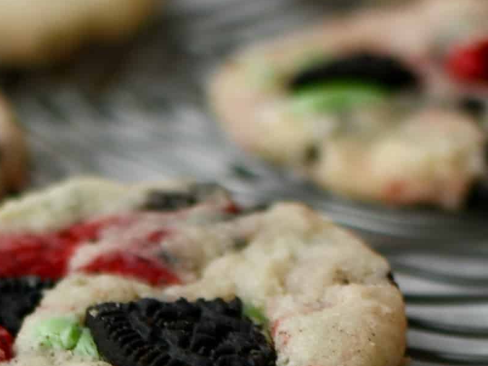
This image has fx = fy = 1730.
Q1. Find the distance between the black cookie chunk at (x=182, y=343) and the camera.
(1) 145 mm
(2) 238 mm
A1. (2)

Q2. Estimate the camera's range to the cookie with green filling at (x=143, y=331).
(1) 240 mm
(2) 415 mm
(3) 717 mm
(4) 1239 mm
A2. (1)

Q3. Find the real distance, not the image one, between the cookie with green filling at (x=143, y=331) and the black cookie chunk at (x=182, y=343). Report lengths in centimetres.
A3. 0.6 cm

